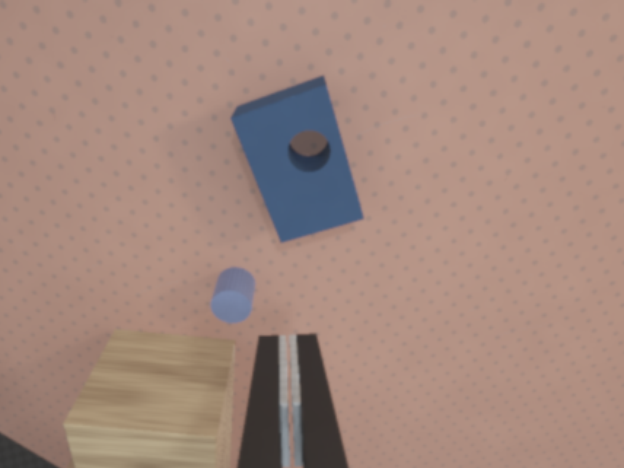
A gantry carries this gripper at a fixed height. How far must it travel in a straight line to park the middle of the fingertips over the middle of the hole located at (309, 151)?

24 mm.

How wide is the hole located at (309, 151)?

20 mm.

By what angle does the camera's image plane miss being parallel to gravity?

62 degrees.

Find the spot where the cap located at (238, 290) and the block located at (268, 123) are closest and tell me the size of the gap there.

40 mm.

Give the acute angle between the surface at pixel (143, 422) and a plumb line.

0 degrees.

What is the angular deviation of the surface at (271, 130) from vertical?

90 degrees.

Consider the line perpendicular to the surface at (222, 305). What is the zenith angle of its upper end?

0 degrees.

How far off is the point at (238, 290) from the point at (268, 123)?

97 mm.

